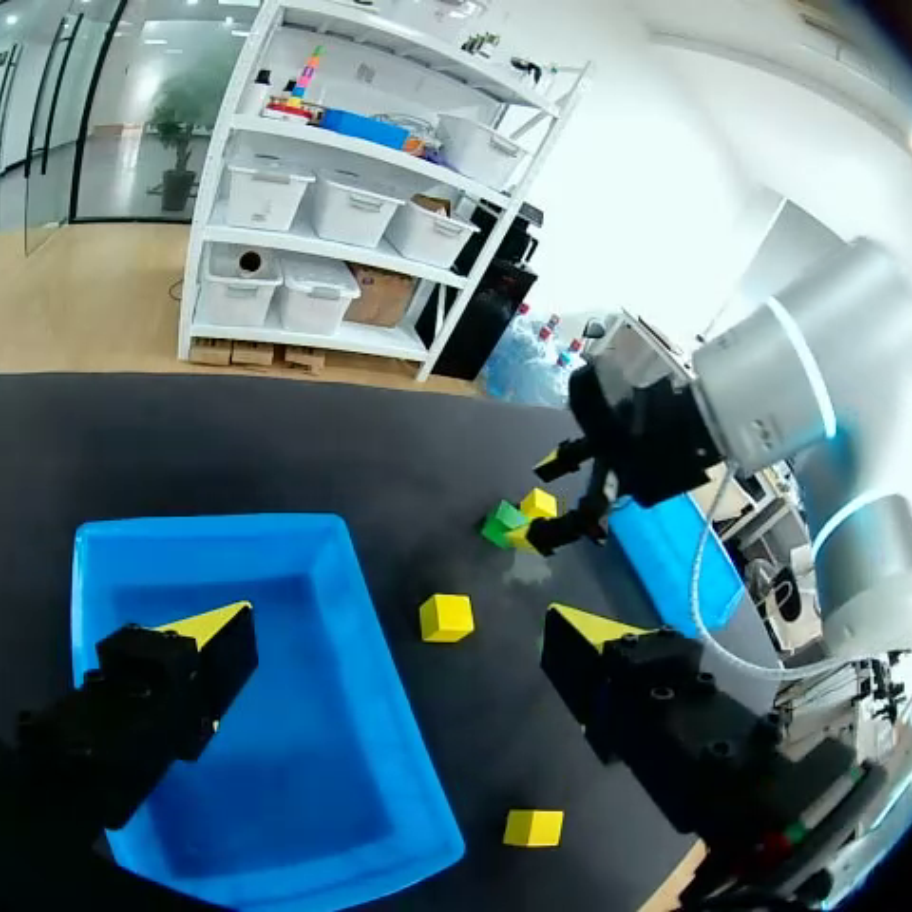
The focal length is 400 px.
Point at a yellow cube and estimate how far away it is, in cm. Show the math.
Position in the image: (445, 616)
Endpoints: (420, 618), (472, 618)
Size in the image = 472 - 420 = 52 px
True size ≈ 4.0 cm
Distance from the camera = focal length · true size / size in the image = 400 · 4.0 / 52 = 30.8 cm
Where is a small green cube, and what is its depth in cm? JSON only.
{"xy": [504, 517], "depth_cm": 38.0}
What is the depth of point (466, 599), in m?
0.301
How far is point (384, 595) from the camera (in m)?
0.307
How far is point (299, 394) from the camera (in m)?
0.421
